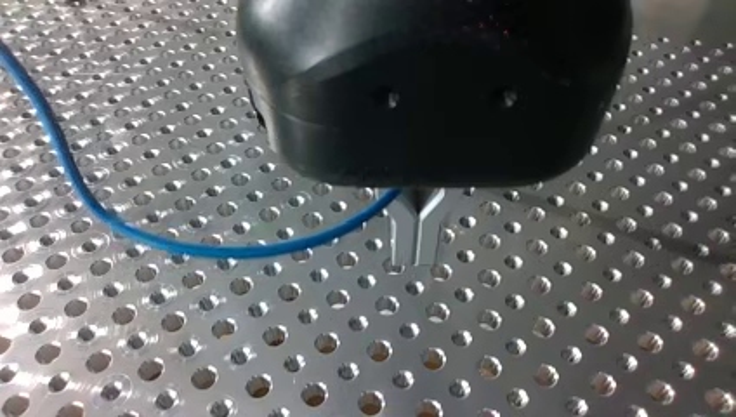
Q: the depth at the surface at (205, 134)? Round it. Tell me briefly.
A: The camera is 28 centimetres from the surface at (205, 134).
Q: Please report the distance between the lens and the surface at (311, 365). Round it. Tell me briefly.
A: The surface at (311, 365) sits about 19 centimetres away.
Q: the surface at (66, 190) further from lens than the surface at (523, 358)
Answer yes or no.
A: yes
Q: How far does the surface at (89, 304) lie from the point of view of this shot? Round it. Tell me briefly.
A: I'd estimate 21 centimetres.
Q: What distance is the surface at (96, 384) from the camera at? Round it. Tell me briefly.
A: Maybe 19 centimetres.
